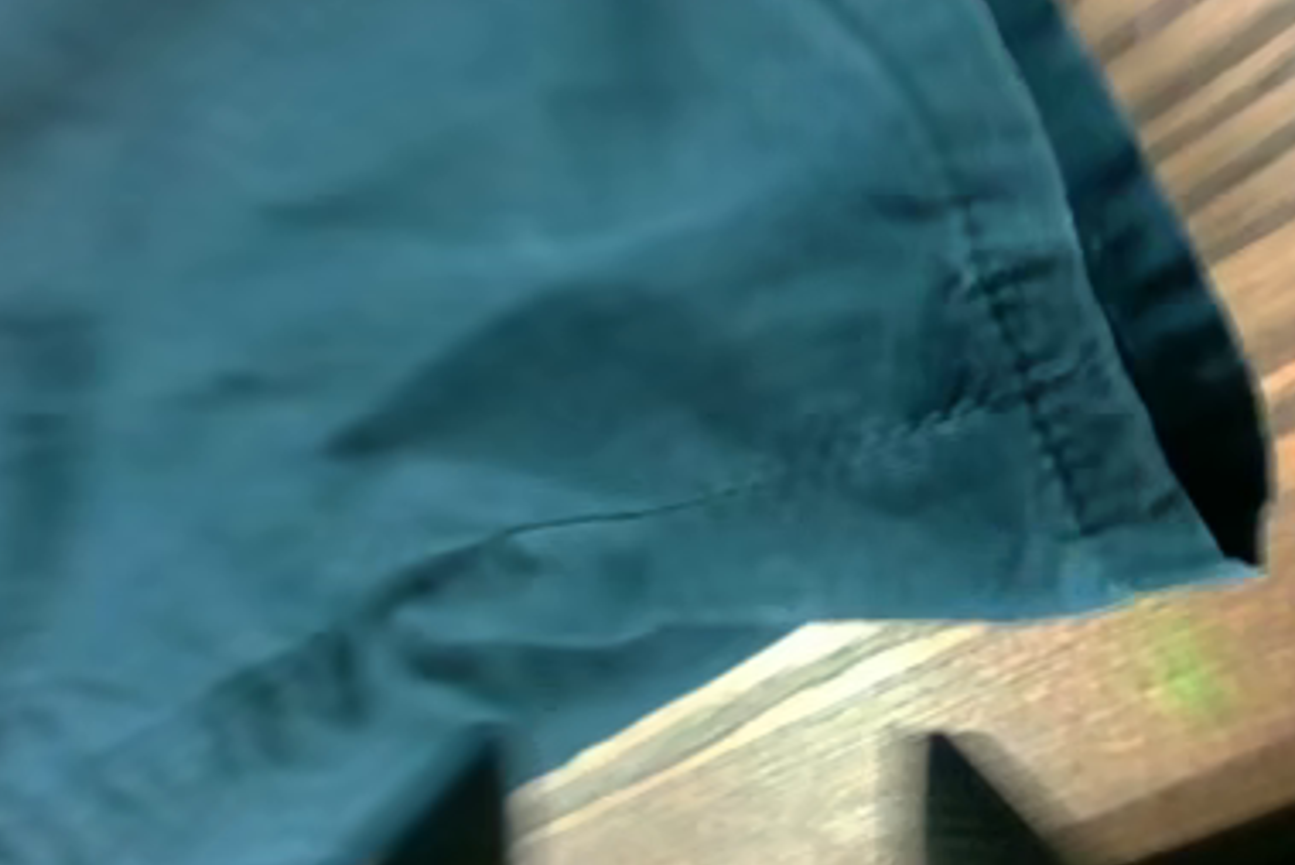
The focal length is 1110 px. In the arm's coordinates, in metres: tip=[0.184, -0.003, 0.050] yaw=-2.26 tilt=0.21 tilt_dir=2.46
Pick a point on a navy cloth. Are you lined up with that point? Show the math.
Navy cloth: pixel (428, 275)
Where the gripper would land: (742, 355)
Error right in the image ≈ -0.039 m
Error up in the image ≈ 0.012 m
Image right, in the arm's axes = (cos(yaw), sin(yaw)) = (cos(-2.26), sin(-2.26)) = (-0.636, -0.772)
Image up, in the arm's axes = (-sin(yaw), cos(yaw)) = (0.772, -0.636)
Move = error right × image right + error up × image up = -0.039 × (-0.636, -0.772) + 0.012 × (0.772, -0.636) = (0.034, 0.022) m
New position = tip + move = (0.184, -0.003) + (0.034, 0.022) = (0.218, 0.019) m
Length of the move = √(0.034² + 0.022²) = 0.040 m
Lined up (within 0.02 m)? 0.040 ≥ 0.02, so no
